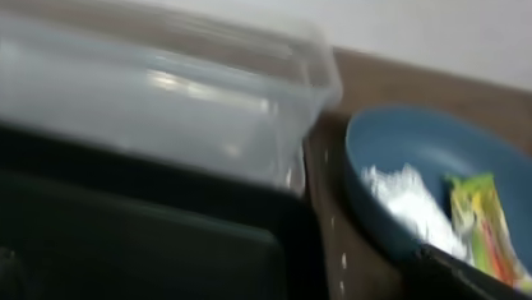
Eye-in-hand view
Does the black tray at (171, 254) lie on the left-hand or right-hand side of the gripper? left
The dark-blue bowl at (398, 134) is on the left or the right of the end effector? right
If the gripper moves 30 centimetres in the direction it points, is it still short of the black tray at (171, 254), or not? no
How much farther forward along the gripper's pointing direction is the dark-blue bowl than the fingertips? No need to be exact. Don't use digits. twenty-nine centimetres
